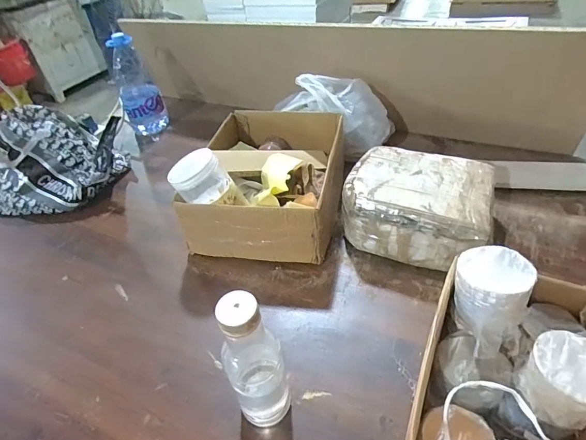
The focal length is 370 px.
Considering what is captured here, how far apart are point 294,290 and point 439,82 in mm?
573

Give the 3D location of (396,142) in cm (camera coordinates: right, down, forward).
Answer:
(25.6, -19.0, 91.2)

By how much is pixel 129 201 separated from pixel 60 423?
44.8 centimetres

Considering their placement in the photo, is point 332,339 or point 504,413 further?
point 332,339

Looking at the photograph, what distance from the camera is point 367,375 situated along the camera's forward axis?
1.617 ft

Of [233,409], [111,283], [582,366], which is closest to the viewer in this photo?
[582,366]

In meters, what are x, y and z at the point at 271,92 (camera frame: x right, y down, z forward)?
(-0.060, -0.362, 1.057)

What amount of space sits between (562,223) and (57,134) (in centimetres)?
99.4

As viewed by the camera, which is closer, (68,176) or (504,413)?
(504,413)

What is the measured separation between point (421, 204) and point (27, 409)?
0.626 metres

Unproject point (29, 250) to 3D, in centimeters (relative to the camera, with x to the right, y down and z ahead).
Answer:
(-50.1, 5.8, 70.5)

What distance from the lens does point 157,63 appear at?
39.73 inches

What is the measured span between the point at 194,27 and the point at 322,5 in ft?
5.948

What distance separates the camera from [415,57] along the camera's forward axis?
0.815m

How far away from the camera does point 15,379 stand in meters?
0.530

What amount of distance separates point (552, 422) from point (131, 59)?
40.32 inches

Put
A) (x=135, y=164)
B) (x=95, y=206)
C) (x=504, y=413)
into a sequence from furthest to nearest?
1. (x=135, y=164)
2. (x=95, y=206)
3. (x=504, y=413)

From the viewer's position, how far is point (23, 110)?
0.770 meters

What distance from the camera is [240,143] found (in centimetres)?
77.9

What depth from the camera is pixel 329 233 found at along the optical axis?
65.7cm

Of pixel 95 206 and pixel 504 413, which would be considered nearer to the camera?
pixel 504 413

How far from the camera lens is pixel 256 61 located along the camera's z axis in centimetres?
99.4

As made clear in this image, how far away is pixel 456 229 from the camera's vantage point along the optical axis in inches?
21.01
